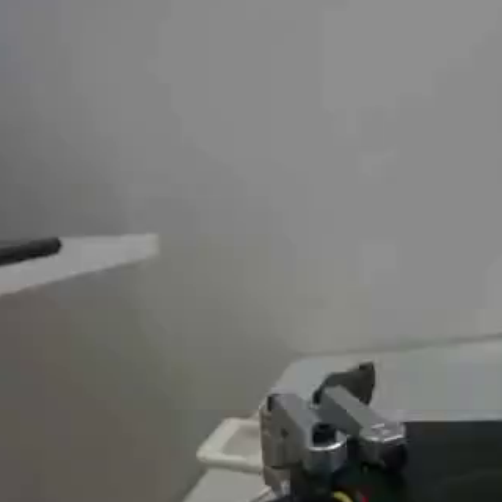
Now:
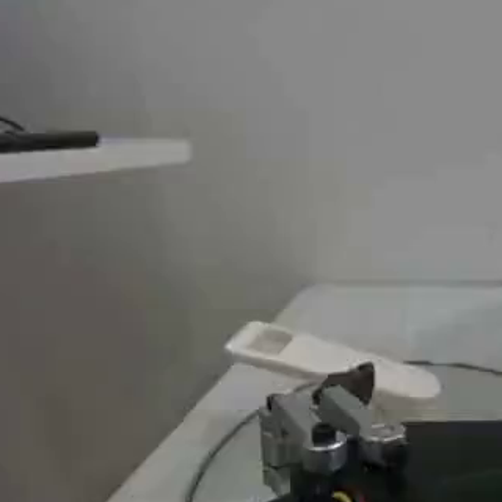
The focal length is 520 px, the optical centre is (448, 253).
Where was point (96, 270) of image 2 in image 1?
[76, 363]
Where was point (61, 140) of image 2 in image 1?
[22, 250]
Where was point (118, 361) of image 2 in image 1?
[103, 456]
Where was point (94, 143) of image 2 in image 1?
[56, 250]
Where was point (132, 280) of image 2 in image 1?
[114, 369]
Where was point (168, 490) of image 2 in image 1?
out of view
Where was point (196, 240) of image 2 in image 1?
[178, 323]
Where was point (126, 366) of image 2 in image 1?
[112, 460]
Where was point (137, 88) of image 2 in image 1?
[108, 178]
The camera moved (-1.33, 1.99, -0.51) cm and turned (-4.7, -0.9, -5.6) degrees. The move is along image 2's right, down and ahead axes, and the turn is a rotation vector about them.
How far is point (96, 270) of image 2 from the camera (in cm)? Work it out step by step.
Same point in image 1: (76, 363)
Lens distortion: too large to triangulate
Estimated depth ≈ 78.3 cm
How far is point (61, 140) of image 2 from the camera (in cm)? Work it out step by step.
Same point in image 1: (22, 250)
Lens distortion: too large to triangulate
Estimated depth ≈ 36.3 cm
